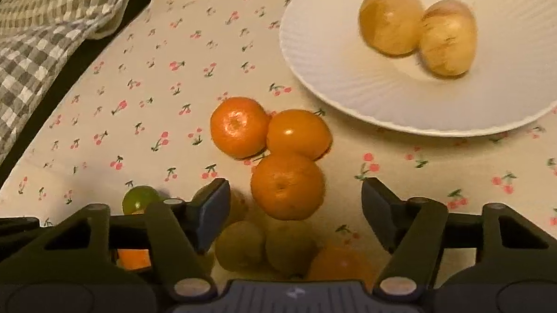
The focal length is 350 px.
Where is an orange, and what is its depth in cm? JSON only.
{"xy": [288, 186], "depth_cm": 16.8}
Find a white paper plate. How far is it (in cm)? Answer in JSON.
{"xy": [525, 68], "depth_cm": 18.6}
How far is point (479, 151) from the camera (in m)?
0.184
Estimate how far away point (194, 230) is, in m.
0.099
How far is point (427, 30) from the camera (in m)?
0.199
